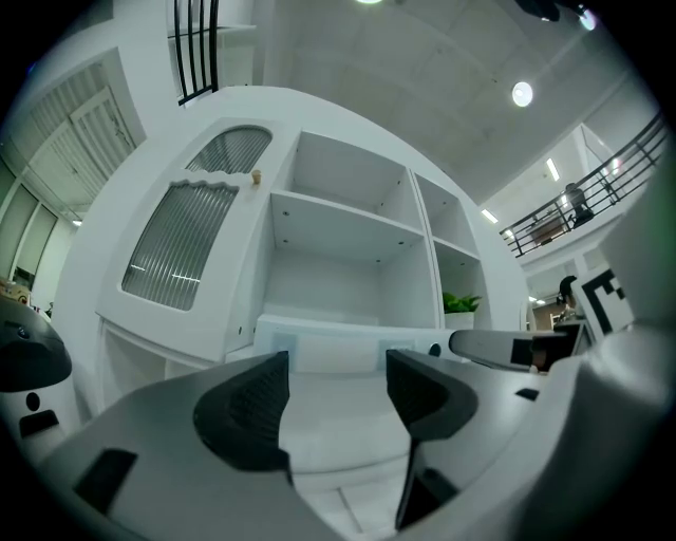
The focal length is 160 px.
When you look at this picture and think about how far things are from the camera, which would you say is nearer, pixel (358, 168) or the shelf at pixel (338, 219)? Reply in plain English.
In the comparison between pixel (358, 168) and the shelf at pixel (338, 219), the closer to the camera is the shelf at pixel (338, 219).

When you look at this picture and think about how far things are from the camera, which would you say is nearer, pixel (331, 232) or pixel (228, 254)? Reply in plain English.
In the comparison between pixel (331, 232) and pixel (228, 254), the closer to the camera is pixel (228, 254).

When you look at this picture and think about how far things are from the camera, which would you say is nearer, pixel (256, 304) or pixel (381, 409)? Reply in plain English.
In the comparison between pixel (256, 304) and pixel (381, 409), the closer to the camera is pixel (256, 304).

